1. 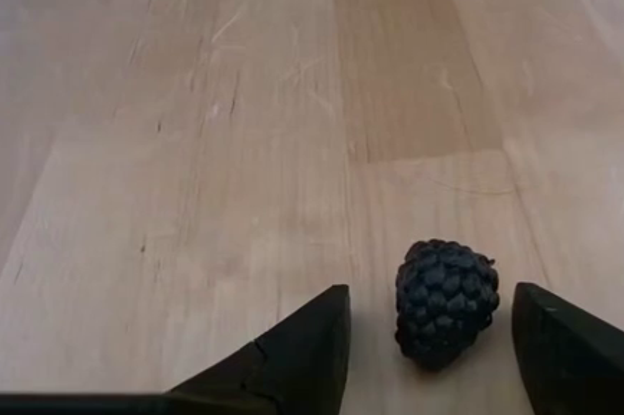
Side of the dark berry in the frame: right.
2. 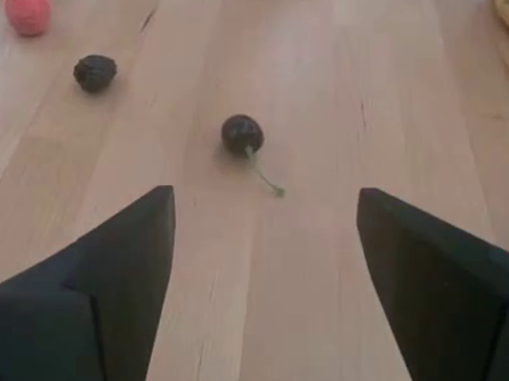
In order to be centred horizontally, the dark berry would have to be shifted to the right.
